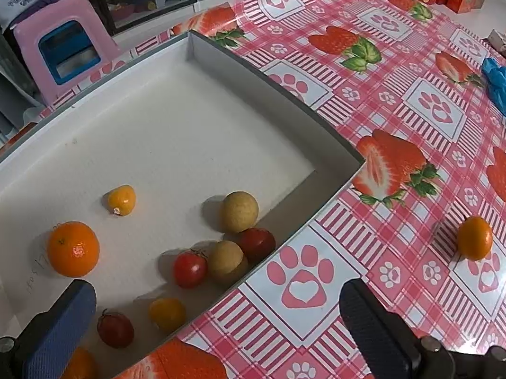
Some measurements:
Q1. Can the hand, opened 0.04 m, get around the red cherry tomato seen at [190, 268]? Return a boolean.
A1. True

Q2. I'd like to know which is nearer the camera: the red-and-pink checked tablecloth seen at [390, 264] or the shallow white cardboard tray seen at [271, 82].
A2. The red-and-pink checked tablecloth.

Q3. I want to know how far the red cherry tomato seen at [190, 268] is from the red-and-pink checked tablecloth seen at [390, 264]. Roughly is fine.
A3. 0.14 m.

